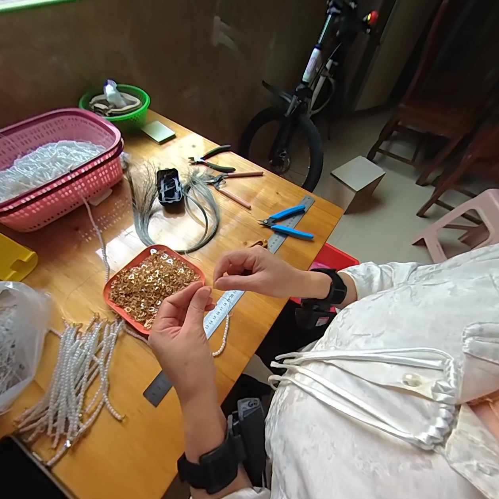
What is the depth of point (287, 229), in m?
0.53
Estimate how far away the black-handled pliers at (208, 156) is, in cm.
63.4
